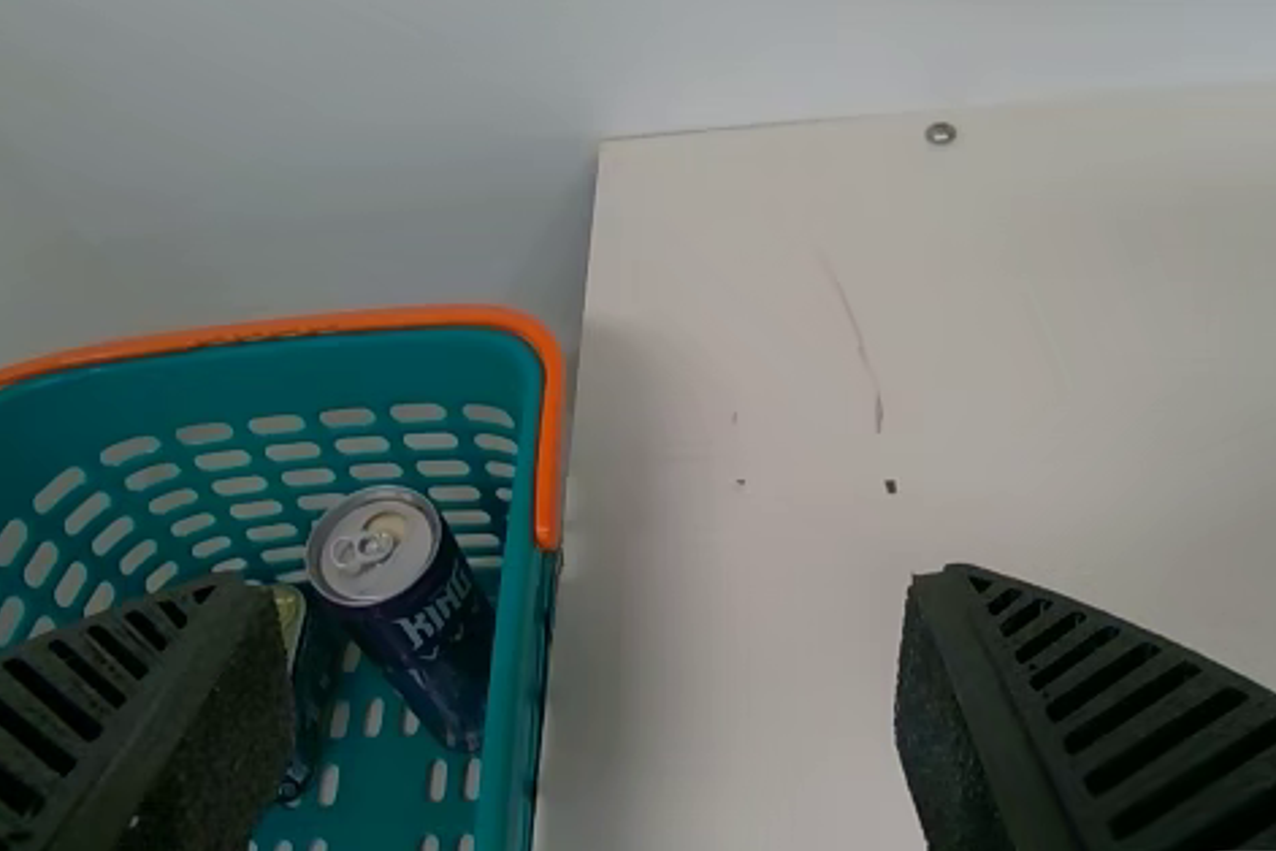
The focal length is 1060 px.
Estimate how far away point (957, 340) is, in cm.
44.2
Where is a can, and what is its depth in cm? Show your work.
Location: (388, 573)
Edge pixels: (373, 655), (471, 574)
Apparent size = sqrt((471 - 373)^2 + (655 - 574)^2) = 127 px
Real size: about 5.0 cm
Depth = focal length * real size / apparent size = 1060 * 5.0 / 127 = 41.7 cm
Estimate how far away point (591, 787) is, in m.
0.360
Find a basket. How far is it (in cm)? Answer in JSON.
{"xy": [77, 481], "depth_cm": 47.7}
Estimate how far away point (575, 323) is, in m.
0.652
